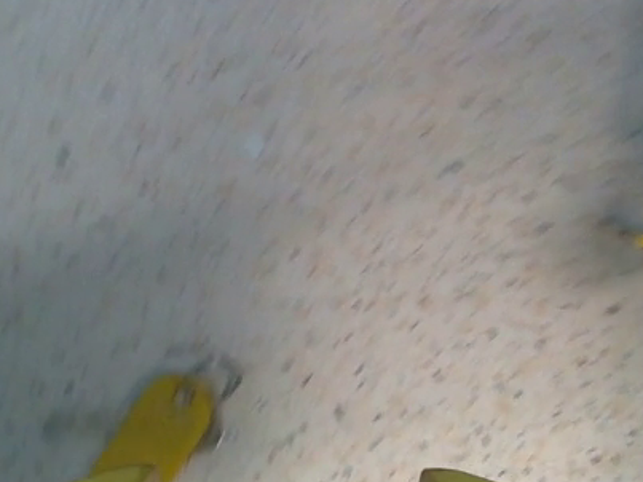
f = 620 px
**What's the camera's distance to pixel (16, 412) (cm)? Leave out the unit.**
17.9

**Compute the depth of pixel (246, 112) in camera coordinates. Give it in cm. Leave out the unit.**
22.1

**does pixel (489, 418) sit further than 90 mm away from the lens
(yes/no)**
Yes.

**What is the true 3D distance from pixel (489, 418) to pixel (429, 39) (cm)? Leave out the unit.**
14.1

